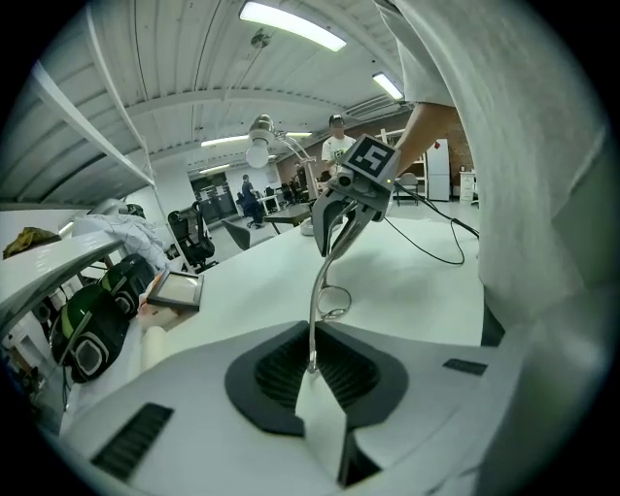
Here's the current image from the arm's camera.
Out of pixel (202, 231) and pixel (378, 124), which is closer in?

pixel (202, 231)

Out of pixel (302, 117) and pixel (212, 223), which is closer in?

pixel (302, 117)

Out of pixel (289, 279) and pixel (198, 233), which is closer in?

pixel (289, 279)

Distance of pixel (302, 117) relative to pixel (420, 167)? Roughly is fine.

3.6 m

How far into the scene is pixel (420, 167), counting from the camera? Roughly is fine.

3.3 m

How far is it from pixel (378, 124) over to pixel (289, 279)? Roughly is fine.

5.4 m

